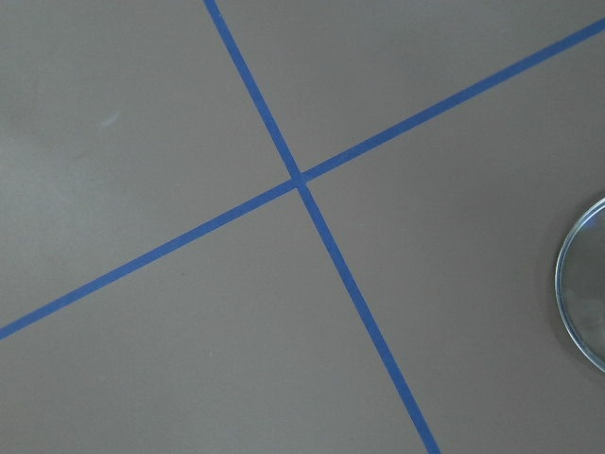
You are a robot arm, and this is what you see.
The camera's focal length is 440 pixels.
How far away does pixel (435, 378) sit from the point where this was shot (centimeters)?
39.7 cm
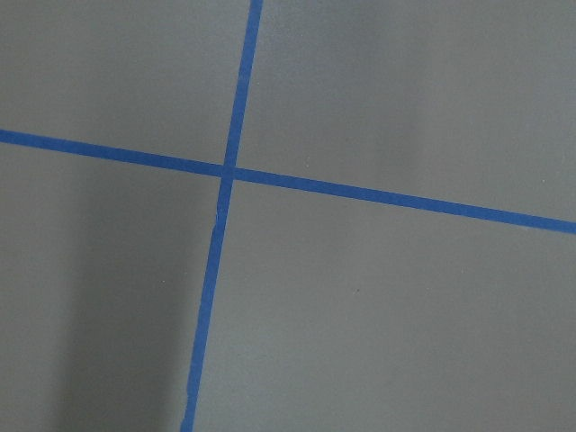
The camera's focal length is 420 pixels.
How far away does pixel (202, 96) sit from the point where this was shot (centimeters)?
34.6 cm
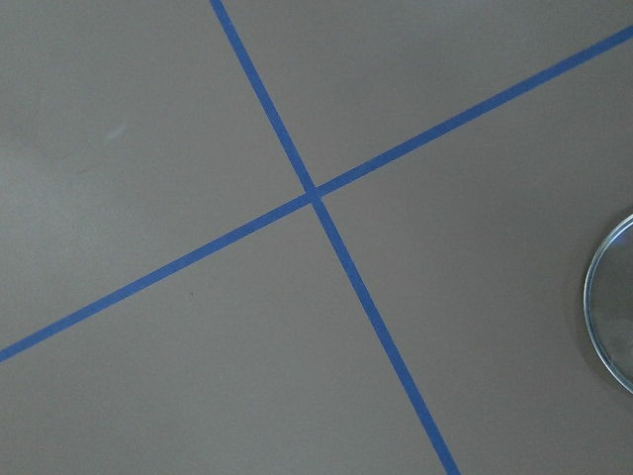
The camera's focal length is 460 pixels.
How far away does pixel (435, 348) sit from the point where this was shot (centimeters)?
39.9 cm
